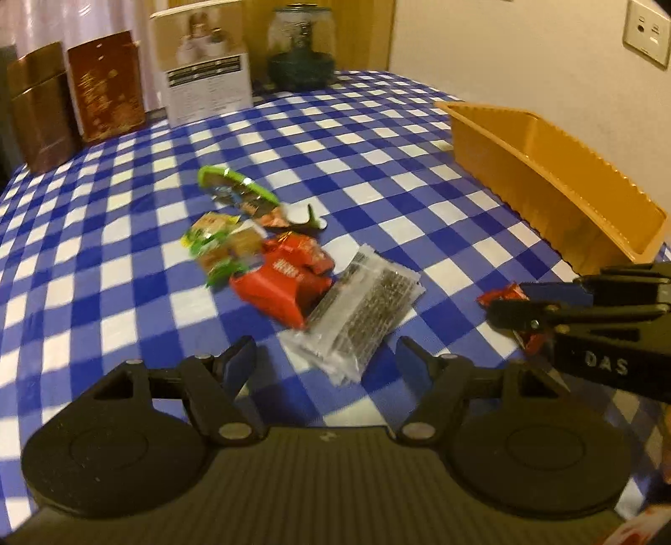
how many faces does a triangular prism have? a triangular prism has five faces.
what depth is the red packet at (281, 281) at
(in millimetres) 164
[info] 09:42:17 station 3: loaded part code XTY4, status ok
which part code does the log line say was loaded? the log says part code XTY4 was loaded.
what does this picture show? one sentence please a black gripper reaches toward a small pile of wrapped snacks and packets on a checkered tablecloth, with a plastic tray, some boxes and a jar around them.
Camera-to-orange tray at (545, 176) range, in millimetres? 198
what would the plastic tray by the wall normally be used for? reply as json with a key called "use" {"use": "holding and organizing small items"}
